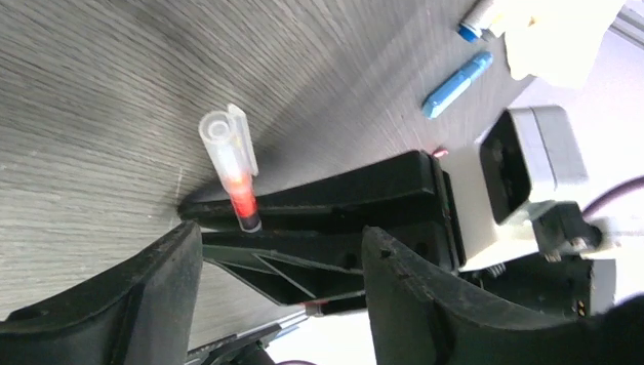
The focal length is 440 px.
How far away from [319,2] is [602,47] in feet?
2.63

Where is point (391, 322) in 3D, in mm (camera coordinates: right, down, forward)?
(16, 33, 107)

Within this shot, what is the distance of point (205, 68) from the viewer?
158 millimetres

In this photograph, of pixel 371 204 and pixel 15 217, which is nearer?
pixel 15 217

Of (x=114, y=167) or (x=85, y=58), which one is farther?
(x=114, y=167)

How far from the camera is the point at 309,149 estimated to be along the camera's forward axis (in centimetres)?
28.3

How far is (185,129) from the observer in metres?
0.17

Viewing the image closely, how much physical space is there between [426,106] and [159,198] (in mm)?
266

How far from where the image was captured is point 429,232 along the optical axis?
0.664 feet

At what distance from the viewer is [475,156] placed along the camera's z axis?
22.2 centimetres

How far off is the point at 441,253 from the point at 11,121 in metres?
0.17

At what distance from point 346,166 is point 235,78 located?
0.20 metres

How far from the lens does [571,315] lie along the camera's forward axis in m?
0.23

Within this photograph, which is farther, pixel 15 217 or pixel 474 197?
pixel 474 197

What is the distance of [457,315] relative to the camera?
7.1 centimetres

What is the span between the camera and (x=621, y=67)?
2.577 ft

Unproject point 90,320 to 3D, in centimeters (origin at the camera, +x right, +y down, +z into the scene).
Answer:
(-3.5, 2.1, 6.4)

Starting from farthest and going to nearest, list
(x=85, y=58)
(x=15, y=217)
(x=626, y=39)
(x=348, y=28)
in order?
(x=626, y=39) > (x=348, y=28) > (x=15, y=217) > (x=85, y=58)

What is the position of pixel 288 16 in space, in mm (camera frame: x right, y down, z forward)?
(-13, -65, 172)

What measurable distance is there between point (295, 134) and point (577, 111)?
71.6 centimetres

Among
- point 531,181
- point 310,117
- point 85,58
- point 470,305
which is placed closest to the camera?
point 470,305

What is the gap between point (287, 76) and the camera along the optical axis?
7.94 inches
